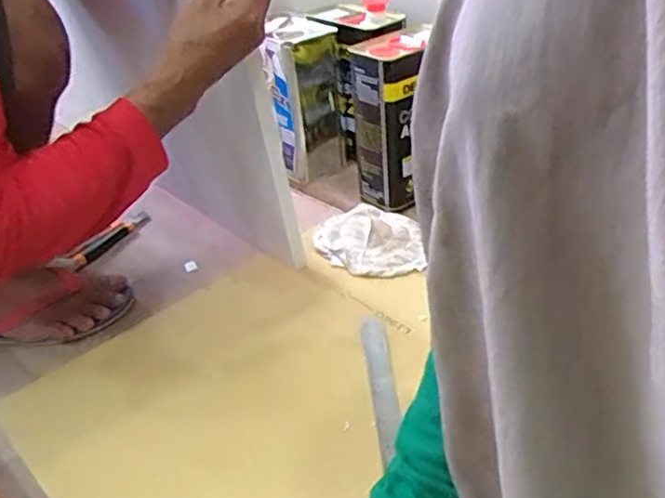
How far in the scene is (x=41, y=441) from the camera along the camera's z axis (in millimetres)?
659

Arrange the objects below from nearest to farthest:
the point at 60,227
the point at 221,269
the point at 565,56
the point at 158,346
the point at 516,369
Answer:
the point at 565,56 → the point at 516,369 → the point at 60,227 → the point at 158,346 → the point at 221,269

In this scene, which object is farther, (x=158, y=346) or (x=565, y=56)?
(x=158, y=346)

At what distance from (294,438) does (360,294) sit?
0.223 metres

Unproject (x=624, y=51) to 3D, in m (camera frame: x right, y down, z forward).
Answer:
(0.068, -0.046, 0.145)

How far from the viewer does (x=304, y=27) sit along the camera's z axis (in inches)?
41.91

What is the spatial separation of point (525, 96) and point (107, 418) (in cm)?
63.1

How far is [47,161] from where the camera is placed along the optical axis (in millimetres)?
592

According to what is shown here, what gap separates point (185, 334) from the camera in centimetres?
81.0

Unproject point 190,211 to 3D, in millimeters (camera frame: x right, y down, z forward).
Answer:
(-236, -63, 1085)

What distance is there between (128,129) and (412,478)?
421 mm

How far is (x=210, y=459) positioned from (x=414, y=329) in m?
0.269

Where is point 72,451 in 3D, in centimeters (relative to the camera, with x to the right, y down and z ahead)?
(-25.5, 19.9, 65.2)

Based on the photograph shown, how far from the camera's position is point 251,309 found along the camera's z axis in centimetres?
83.7

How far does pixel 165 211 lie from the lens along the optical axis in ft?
3.402

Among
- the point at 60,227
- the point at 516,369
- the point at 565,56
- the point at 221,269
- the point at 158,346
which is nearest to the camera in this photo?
the point at 565,56

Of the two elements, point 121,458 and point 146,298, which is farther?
point 146,298

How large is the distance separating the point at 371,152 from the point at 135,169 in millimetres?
408

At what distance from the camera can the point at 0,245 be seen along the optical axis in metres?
0.574

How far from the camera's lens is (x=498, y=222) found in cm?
17.9

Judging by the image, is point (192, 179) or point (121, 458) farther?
point (192, 179)

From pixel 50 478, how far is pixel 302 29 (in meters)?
0.747

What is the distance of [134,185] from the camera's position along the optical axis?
64.5 centimetres
